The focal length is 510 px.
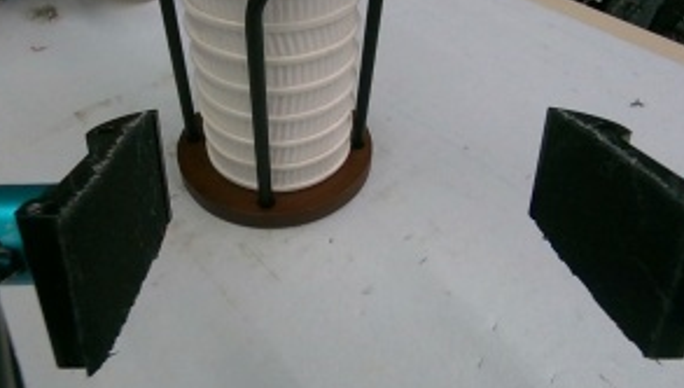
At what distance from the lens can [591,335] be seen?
8.82 inches

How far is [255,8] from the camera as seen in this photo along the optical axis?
16.8 cm

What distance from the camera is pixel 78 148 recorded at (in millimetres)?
283

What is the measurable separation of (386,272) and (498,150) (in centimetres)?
11.3

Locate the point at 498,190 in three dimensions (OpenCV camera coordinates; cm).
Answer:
(8.4, -0.2, 27.9)

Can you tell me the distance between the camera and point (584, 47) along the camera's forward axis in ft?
1.275

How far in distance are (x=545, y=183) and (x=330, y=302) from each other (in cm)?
13.8

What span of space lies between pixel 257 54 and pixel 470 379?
150 millimetres

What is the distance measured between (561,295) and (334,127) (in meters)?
0.128

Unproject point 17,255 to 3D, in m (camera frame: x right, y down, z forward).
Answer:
(-0.047, 0.009, 0.071)

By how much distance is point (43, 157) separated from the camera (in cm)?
27.6

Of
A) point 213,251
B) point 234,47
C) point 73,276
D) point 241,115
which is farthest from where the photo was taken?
point 213,251

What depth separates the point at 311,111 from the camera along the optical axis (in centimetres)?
22.3

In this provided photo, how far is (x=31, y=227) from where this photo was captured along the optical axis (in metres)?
0.065

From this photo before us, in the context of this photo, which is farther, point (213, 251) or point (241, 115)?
point (213, 251)

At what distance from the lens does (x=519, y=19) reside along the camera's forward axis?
0.416m
